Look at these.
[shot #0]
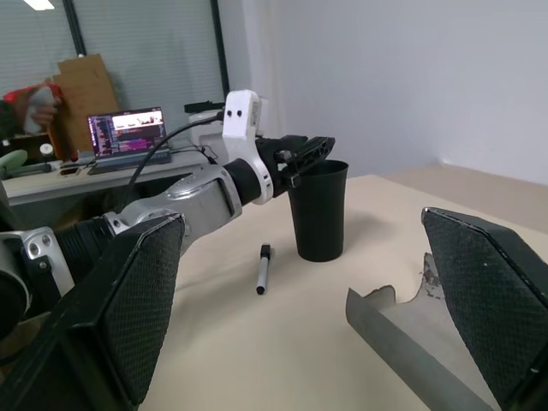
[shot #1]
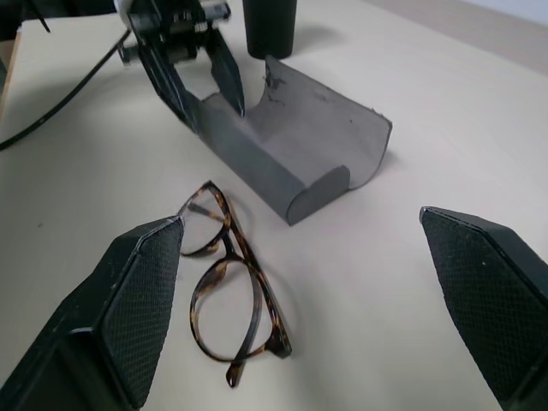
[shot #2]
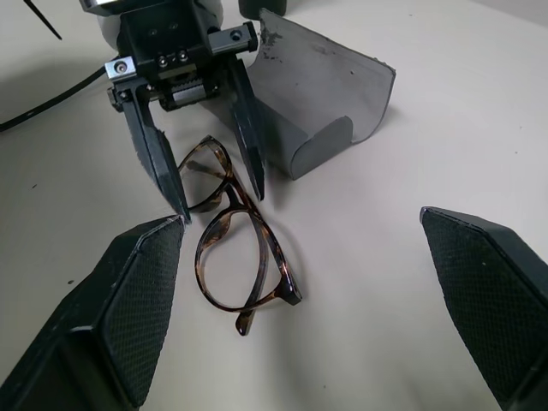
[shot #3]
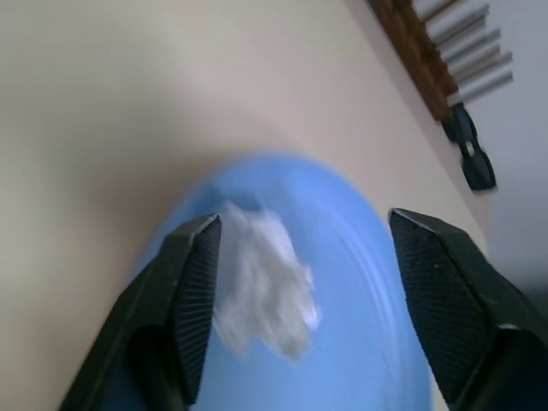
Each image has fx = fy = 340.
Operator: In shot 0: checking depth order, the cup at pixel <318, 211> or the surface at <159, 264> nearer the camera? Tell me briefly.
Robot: Going with the surface at <159, 264>.
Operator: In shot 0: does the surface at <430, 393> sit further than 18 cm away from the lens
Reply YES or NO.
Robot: YES
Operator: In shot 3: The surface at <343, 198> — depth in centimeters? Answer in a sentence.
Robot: The depth is 22.8 cm.
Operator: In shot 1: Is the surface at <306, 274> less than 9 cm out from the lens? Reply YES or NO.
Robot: NO
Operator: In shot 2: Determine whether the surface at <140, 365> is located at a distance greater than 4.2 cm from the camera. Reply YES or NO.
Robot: YES
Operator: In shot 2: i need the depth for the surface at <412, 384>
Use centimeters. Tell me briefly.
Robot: About 13.0 cm from the camera.
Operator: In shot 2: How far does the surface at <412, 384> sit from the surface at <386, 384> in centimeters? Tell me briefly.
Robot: Looks like 1.0 cm.
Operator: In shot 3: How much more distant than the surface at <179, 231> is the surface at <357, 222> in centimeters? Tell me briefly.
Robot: Roughly 14.9 cm farther from the camera.
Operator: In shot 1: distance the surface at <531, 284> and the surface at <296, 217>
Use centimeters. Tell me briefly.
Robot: About 16.6 cm, straight-line.
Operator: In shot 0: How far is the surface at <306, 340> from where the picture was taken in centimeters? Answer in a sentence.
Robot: The surface at <306, 340> sits about 29.8 cm away.
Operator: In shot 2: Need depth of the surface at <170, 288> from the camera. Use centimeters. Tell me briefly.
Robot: Roughly 8.8 cm from the viewpoint.
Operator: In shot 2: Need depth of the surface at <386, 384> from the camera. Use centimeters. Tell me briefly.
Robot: 13.4 cm from the camera.
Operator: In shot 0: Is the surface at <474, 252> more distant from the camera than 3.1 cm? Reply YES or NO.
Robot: YES
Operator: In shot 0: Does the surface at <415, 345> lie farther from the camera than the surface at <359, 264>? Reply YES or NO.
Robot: NO
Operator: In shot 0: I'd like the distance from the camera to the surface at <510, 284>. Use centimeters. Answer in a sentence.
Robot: It's 6.4 cm away.
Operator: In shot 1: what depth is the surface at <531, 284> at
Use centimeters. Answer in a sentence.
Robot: I'd estimate 6.0 cm.
